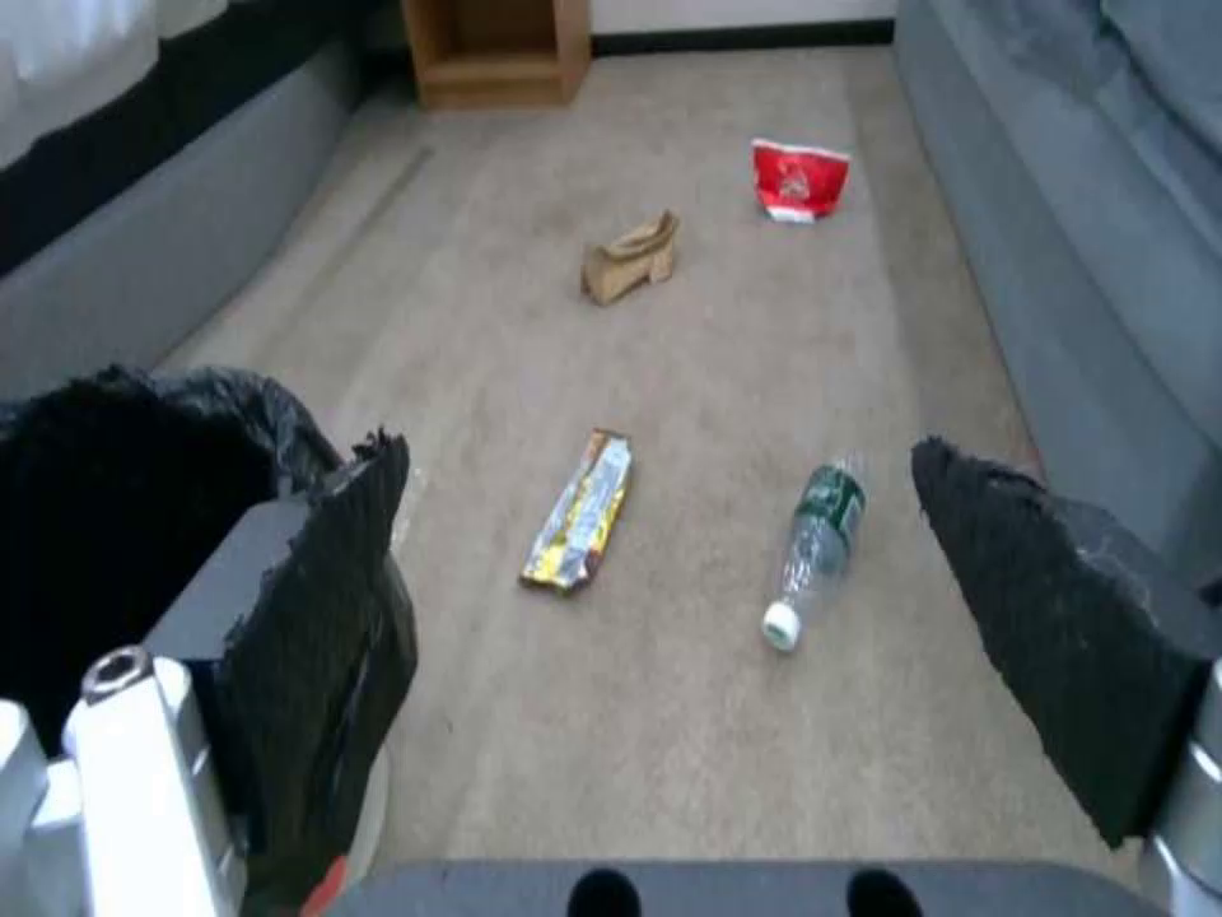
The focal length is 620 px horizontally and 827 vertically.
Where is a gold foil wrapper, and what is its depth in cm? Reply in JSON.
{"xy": [570, 543], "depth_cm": 66.3}
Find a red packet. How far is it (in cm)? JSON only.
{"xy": [800, 180], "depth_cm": 106.5}
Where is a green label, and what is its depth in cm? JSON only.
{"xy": [834, 498], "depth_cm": 59.2}
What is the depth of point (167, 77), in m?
0.964
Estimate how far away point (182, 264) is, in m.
0.986
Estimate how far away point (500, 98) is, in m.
1.576
